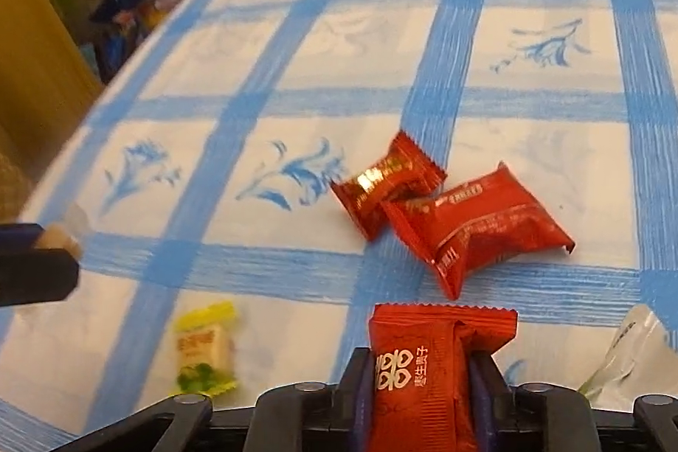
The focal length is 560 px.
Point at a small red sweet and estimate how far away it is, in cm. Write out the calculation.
Position in the image: (389, 181)
Opposite edges: (348, 215), (425, 154)
Span in the image = sqrt((425 - 348)^2 + (215 - 154)^2) = 98 px
True span: about 4.5 cm
Distance from the camera = focal length * true span / span in the image = 560 * 4.5 / 98 = 25.7 cm
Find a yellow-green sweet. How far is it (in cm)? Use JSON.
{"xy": [203, 349], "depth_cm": 21.6}
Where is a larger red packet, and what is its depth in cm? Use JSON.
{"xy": [482, 227], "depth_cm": 20.8}
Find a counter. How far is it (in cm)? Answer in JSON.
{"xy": [569, 32], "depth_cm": 31.9}
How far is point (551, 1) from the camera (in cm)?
34.2
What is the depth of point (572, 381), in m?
0.196
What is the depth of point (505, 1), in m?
0.347
